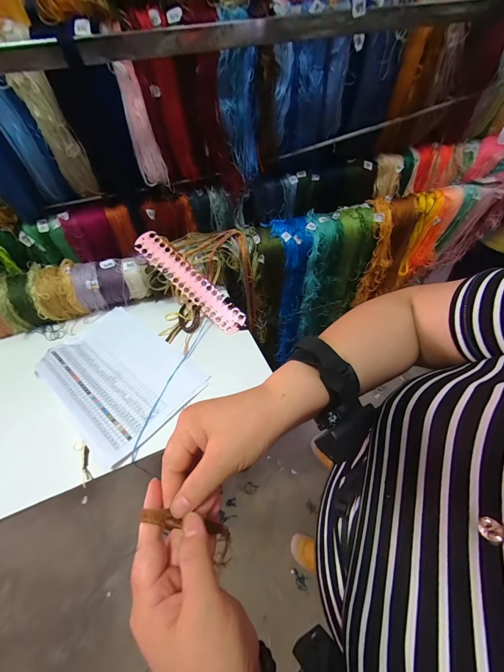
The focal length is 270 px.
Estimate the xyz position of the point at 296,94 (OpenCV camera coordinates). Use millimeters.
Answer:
(97, -526, 600)

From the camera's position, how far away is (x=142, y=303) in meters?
0.656

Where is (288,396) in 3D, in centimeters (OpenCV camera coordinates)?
(3.2, 5.3, 24.0)

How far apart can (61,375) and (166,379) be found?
192 millimetres

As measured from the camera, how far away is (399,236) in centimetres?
74.0

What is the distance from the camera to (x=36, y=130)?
53.2 centimetres

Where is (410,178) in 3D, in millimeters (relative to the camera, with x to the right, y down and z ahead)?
(465, -462, 806)

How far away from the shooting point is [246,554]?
1091 mm

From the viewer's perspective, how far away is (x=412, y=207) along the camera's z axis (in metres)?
0.695

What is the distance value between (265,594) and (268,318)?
3.379 feet

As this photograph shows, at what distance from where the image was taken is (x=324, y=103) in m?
0.629

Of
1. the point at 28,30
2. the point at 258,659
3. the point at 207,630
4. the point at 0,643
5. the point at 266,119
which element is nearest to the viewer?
the point at 207,630

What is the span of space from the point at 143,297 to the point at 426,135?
3.005 ft

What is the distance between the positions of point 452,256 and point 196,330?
85.3 centimetres

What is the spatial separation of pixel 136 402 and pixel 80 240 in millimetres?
472

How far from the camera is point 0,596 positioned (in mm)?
1034

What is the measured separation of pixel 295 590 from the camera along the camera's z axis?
3.422ft

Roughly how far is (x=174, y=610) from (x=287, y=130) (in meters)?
0.826

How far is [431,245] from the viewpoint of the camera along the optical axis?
80.3cm

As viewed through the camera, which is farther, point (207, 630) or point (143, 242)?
point (143, 242)

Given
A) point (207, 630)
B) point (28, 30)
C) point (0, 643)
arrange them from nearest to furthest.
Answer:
point (207, 630) < point (28, 30) < point (0, 643)

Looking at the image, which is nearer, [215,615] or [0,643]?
[215,615]

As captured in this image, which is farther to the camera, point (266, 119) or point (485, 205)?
point (485, 205)
